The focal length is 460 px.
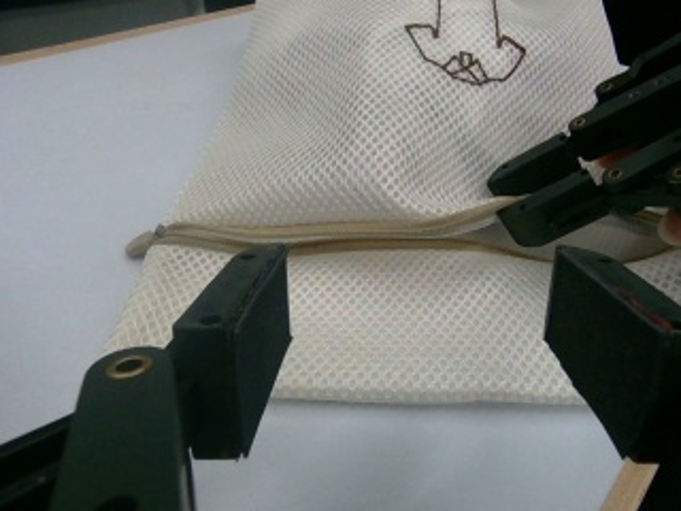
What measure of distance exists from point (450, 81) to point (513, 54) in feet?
0.133

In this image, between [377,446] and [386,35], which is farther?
[386,35]

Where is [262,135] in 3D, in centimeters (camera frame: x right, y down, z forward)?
(-3.8, -6.0, 23.4)

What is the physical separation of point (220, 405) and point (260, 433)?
9.8cm

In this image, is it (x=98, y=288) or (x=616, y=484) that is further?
(x=98, y=288)

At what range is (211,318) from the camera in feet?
0.237

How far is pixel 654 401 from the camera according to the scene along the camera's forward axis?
66 mm

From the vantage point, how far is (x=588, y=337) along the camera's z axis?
0.084 metres

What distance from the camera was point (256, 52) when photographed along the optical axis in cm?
26.5

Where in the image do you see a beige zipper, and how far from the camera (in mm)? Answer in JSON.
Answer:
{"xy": [350, 231], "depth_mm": 201}

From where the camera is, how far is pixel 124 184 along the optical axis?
0.269 metres

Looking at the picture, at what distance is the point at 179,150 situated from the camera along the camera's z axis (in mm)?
295

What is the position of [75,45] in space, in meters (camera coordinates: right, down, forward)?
(-0.253, -0.201, 0.460)

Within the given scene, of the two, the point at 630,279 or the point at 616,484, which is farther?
the point at 616,484

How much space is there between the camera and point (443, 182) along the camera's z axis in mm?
203

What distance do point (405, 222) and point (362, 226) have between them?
1.8 centimetres

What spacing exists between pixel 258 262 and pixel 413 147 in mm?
127

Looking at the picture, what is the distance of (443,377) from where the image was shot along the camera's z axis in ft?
0.549
